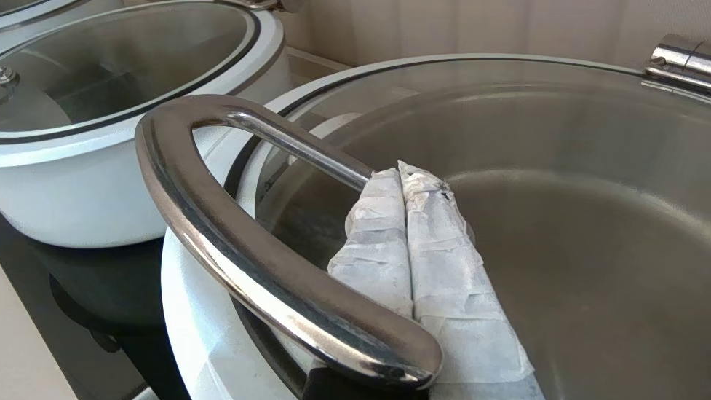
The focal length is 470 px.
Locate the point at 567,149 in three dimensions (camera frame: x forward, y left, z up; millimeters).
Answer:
(306, -140, 33)

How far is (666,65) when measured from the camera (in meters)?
0.302

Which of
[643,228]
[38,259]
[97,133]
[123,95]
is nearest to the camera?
[643,228]

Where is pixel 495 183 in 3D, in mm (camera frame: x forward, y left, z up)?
(312, -94, 11)

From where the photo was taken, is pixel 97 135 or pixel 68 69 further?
pixel 68 69

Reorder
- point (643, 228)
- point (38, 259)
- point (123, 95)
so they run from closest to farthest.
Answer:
point (643, 228), point (38, 259), point (123, 95)

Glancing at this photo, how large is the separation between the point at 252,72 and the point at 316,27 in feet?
0.799

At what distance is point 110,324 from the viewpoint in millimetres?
352

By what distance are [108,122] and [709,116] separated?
1.321 feet

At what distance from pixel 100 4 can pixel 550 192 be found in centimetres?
67.0

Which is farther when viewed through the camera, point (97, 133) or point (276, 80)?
point (276, 80)

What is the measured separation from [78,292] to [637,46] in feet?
1.569

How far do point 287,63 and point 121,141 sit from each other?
17.9 cm

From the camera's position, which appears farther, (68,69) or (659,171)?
(68,69)

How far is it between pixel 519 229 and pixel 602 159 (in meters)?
0.071

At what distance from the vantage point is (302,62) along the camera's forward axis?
2.072 feet

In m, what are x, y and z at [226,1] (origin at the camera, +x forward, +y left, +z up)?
(0.522, 0.143, 0.219)

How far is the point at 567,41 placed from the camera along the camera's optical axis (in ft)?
1.257

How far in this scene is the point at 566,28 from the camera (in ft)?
1.243

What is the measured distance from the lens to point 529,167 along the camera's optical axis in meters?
0.313

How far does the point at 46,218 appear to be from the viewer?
0.392 metres

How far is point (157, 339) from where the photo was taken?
33.6 centimetres

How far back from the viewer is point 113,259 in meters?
0.407
